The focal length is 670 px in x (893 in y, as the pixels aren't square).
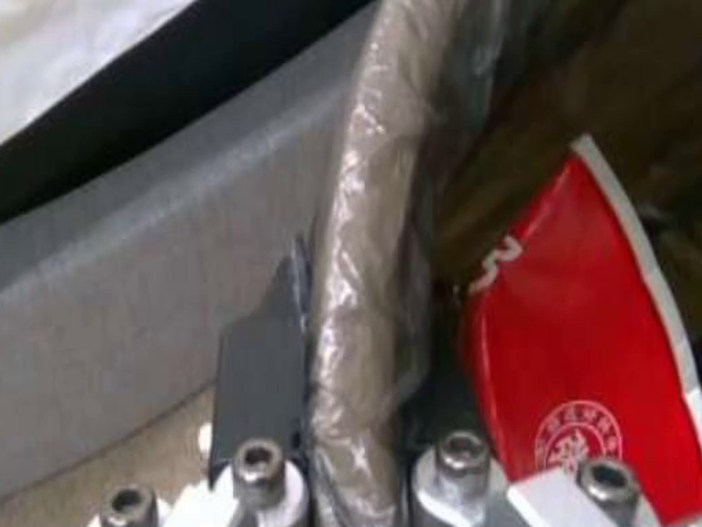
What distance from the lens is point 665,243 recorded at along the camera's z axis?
262 mm

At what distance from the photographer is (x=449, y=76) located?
0.129 metres

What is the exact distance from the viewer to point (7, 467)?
1.654 ft

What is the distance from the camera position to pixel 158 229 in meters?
0.461

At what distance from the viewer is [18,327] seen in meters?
0.437

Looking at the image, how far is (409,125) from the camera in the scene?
4.72 inches

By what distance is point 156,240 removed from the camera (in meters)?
0.462

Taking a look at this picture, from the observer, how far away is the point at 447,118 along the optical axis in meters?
0.131

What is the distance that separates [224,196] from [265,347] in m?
0.359

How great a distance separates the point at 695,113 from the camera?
0.769 feet

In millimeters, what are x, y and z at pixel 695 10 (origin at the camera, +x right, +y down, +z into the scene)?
(97, -54, 205)

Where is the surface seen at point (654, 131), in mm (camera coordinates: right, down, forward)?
(98, -33, 234)

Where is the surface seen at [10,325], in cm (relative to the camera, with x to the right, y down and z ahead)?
(-23.3, 3.2, 43.3)
